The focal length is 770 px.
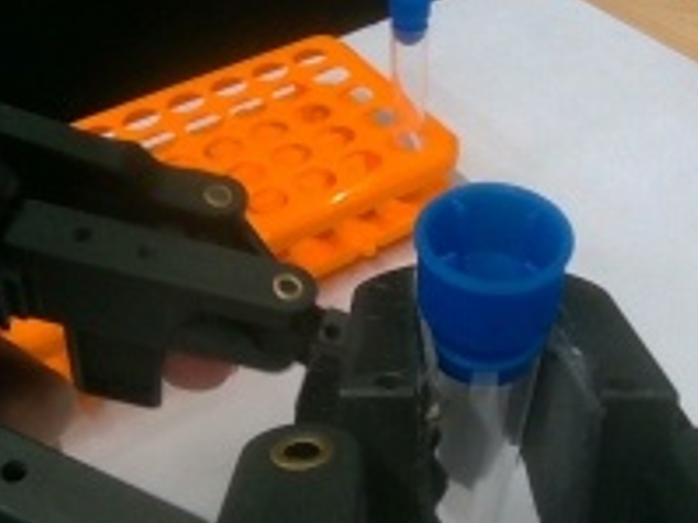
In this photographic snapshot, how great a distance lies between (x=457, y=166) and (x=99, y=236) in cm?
28.2

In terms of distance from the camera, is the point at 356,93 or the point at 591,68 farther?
the point at 591,68

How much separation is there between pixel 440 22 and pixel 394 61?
0.21 meters

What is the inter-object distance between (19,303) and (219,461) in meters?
0.16

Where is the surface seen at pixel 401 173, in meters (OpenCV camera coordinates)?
(0.023, -0.036, 0.321)

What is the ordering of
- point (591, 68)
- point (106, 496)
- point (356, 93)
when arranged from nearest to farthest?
point (106, 496) < point (356, 93) < point (591, 68)

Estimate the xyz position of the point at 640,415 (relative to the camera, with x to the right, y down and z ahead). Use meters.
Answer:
(0.027, 0.014, 0.068)

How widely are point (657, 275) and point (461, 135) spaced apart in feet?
0.45

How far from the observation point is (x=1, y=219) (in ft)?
0.44

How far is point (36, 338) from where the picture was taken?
0.890 feet

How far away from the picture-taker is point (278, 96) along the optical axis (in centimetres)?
37.8

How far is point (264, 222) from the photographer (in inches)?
12.03

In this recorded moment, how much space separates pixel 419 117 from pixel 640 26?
0.26m

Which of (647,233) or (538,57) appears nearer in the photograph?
(647,233)

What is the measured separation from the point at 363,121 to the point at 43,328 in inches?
6.38

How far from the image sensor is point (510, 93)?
437mm

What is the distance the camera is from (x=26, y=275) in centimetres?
13.5

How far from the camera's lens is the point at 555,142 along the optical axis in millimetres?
400

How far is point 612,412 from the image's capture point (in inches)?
2.68

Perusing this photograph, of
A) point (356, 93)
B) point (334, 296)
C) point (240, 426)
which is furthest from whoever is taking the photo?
point (356, 93)

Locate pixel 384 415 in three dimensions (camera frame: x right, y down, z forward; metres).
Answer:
(0.003, 0.014, 0.070)

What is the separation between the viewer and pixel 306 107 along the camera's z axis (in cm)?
36.3

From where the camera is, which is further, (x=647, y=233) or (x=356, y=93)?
(x=356, y=93)
